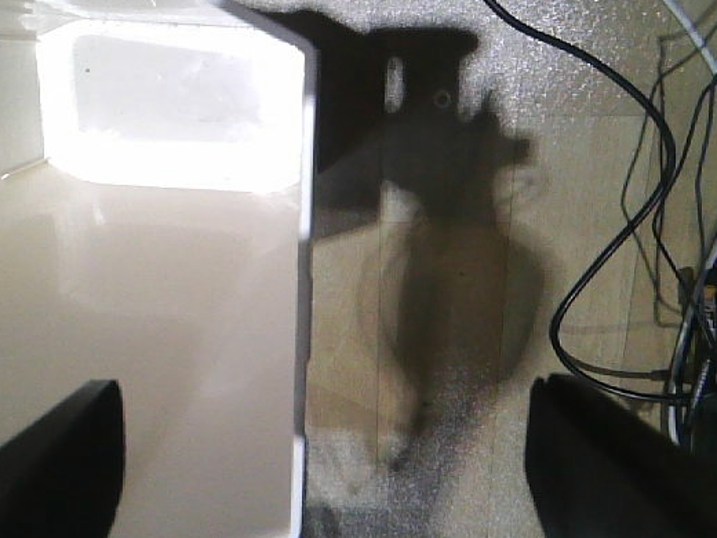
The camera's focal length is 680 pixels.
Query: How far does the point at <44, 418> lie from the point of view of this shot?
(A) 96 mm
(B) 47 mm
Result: A
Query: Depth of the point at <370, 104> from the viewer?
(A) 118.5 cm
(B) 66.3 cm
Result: B
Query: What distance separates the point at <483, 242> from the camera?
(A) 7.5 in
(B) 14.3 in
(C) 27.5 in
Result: C
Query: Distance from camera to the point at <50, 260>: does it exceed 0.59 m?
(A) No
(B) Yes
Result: A
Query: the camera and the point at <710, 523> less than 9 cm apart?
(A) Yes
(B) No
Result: A
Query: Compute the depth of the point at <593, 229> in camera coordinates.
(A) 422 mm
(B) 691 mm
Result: B
